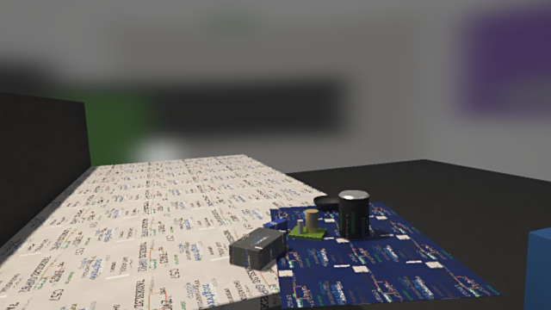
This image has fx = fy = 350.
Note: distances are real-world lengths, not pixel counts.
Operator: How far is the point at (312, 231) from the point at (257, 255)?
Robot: ~21.6 centimeters
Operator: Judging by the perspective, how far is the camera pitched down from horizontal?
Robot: ~8°
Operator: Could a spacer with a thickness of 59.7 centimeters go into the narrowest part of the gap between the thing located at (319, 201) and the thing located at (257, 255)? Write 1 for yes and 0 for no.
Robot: 0
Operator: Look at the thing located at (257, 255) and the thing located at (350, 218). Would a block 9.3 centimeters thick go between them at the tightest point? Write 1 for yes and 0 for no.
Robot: 1
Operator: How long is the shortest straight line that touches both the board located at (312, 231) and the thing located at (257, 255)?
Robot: ~6.2 centimeters
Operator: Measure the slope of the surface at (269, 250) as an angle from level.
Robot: ~89°
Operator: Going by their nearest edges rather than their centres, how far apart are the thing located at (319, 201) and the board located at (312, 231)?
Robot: ~15.9 centimeters
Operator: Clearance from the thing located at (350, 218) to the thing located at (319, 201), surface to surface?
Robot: ~15.5 centimeters
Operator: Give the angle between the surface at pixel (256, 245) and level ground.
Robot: ~1°
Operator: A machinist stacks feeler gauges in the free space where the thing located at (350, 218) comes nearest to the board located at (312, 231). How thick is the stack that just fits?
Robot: ~3.3 centimeters
